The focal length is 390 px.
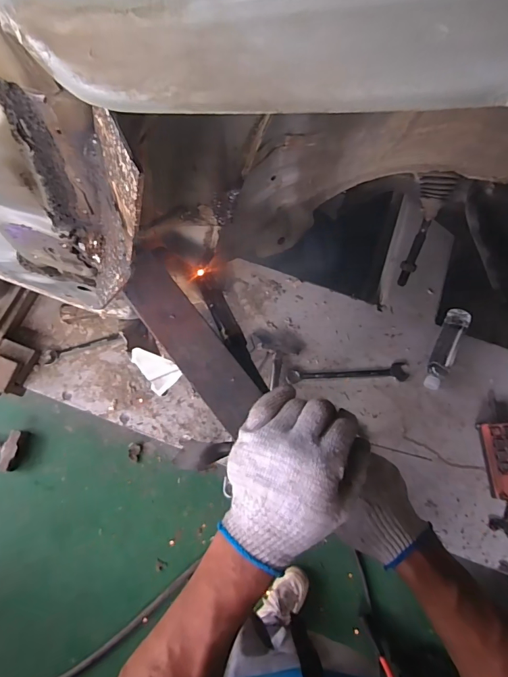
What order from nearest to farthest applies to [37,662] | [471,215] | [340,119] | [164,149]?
[164,149]
[340,119]
[471,215]
[37,662]

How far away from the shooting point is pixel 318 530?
0.997 feet

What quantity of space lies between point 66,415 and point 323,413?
4.388ft

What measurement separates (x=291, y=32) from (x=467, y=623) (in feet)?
1.518

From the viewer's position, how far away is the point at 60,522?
134.2cm

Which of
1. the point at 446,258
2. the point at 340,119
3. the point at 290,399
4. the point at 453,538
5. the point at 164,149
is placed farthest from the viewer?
the point at 446,258

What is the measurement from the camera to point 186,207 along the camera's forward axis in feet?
1.188

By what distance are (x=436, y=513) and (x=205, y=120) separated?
908mm

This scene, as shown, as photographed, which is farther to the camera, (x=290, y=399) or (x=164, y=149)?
(x=290, y=399)

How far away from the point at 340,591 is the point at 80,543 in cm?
89.6

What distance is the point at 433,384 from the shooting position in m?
0.916

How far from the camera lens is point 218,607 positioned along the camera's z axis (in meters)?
0.295

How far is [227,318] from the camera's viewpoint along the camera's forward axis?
0.441m

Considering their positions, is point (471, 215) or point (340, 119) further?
point (471, 215)

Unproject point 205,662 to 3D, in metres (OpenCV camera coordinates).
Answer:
(-0.036, 0.240, 0.286)

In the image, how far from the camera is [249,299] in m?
1.002

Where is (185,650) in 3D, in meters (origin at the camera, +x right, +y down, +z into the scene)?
(-0.051, 0.233, 0.289)

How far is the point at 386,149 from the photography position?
1.695 ft

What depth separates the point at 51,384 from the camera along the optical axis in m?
0.919

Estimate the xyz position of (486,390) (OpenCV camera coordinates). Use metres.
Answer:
(0.571, 0.127, 0.949)

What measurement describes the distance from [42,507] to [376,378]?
1.216 m

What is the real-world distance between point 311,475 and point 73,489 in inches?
52.77

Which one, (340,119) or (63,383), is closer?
(340,119)
